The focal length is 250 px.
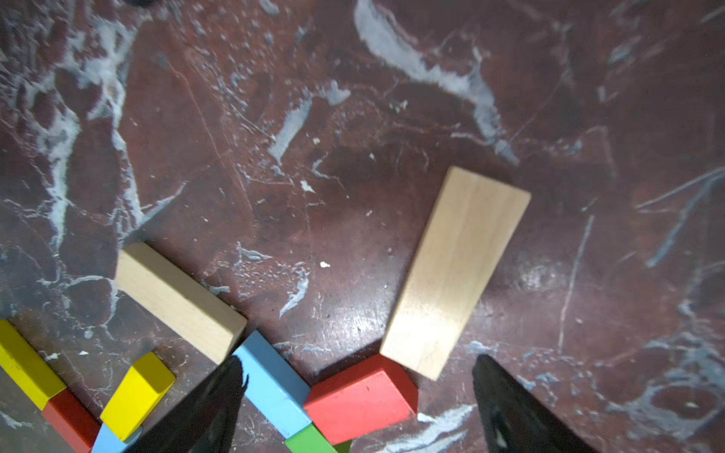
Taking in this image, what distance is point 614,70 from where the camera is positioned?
0.088 m

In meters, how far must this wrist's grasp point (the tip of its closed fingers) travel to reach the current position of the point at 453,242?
0.058

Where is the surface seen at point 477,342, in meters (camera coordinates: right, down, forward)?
(0.060, 0.056, 0.127)

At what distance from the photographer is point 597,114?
92 millimetres

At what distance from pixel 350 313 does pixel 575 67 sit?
0.454 ft

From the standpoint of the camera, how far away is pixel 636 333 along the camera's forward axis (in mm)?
106

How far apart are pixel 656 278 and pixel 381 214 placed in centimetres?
11.1

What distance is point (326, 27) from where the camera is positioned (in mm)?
109

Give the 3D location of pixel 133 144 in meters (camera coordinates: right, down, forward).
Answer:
(-0.136, -0.044, 0.155)

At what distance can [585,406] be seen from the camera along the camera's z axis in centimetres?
12.0

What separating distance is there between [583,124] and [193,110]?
0.586 ft

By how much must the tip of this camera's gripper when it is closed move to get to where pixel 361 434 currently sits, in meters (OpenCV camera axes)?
(0.002, 0.061, 0.048)

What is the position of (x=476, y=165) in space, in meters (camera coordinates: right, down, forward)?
(0.050, -0.022, 0.107)

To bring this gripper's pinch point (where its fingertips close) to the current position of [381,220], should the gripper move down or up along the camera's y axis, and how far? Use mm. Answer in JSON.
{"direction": "up", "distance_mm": 51}

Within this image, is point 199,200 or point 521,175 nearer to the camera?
point 521,175

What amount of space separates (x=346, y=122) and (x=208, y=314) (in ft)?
0.436

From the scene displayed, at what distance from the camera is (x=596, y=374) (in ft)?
0.377

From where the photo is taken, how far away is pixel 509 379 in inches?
3.09

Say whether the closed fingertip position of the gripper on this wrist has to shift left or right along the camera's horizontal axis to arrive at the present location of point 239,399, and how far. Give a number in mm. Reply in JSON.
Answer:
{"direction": "left", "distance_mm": 44}

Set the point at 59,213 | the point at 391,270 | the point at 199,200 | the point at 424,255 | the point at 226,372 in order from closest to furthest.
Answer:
the point at 226,372 → the point at 424,255 → the point at 391,270 → the point at 199,200 → the point at 59,213

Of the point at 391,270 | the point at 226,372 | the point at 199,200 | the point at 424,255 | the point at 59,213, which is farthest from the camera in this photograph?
the point at 59,213

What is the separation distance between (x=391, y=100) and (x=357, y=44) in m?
0.026

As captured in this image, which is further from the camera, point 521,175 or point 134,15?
point 134,15

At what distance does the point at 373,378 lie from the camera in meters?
0.132

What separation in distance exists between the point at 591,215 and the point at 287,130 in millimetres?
135

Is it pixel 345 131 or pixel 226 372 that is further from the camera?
pixel 345 131

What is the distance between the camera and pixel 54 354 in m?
0.248
